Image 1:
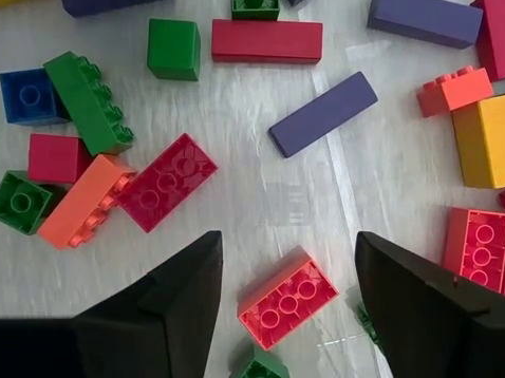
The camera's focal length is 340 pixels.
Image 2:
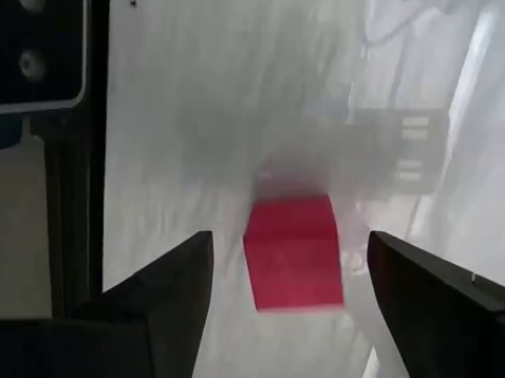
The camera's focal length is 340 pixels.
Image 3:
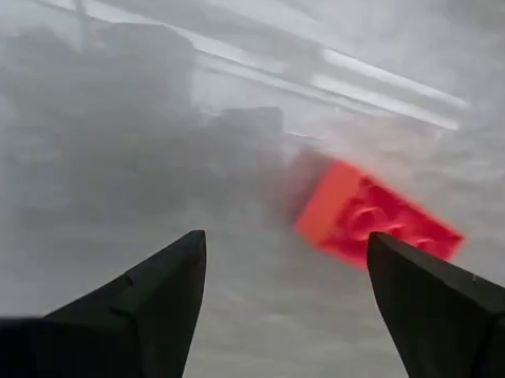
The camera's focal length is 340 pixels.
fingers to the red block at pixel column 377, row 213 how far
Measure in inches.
roughly 1.6 inches
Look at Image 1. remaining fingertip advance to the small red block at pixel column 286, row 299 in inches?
roughly 3.8 inches
